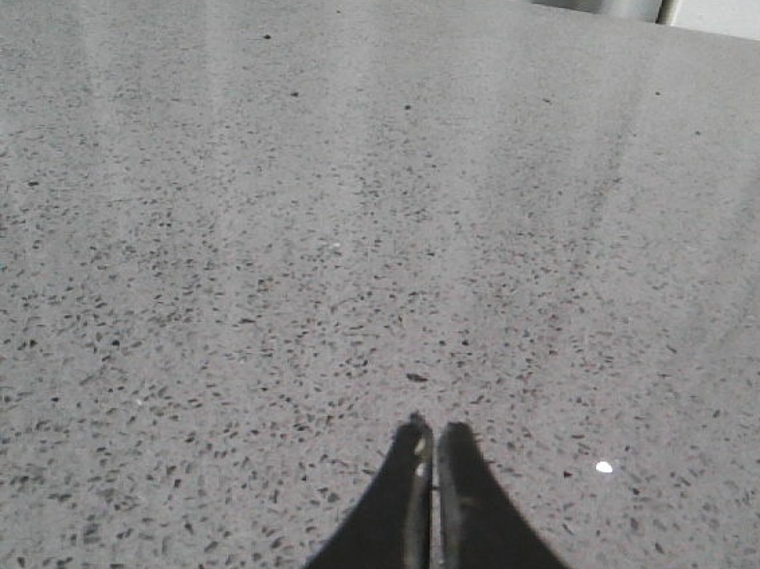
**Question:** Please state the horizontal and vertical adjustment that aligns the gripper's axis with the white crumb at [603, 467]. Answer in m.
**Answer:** 0.045 meters to the right, 0.035 meters down

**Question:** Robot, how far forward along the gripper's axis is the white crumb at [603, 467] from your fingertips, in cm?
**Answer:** About 4.8 centimeters

